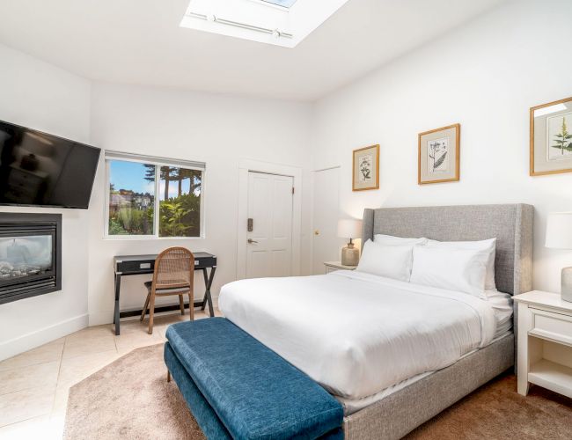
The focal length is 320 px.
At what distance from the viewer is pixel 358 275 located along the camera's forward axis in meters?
3.11

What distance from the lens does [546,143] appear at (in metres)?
2.48

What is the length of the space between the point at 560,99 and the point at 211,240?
149 inches

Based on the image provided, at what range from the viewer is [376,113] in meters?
3.92

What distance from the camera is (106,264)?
358cm

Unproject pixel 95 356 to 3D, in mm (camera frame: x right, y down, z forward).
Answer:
(-1653, 1188, 2742)

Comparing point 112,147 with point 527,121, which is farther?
point 112,147

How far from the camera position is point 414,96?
347 centimetres

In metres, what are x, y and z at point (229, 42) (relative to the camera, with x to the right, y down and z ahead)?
(-0.54, -1.67, 2.98)

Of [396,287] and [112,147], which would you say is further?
[112,147]

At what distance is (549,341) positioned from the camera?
2.18 m

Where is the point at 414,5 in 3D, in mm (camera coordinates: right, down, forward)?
(1088, -1808, 2666)

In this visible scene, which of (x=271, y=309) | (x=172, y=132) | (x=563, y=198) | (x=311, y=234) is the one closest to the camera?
(x=271, y=309)

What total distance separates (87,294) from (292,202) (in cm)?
290

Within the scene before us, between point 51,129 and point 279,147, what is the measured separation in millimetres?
2768

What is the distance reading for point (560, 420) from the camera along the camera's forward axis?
189 centimetres

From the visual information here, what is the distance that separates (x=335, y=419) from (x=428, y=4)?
3134mm

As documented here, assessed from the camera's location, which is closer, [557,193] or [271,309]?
[271,309]

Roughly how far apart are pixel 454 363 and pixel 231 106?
3.90 m

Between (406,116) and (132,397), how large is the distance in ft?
12.0

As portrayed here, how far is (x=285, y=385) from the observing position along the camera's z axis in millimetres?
1443

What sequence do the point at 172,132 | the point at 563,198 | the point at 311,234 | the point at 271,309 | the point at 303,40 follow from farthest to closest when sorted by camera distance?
the point at 311,234 > the point at 172,132 > the point at 303,40 > the point at 563,198 > the point at 271,309

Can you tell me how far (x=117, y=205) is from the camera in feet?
12.3
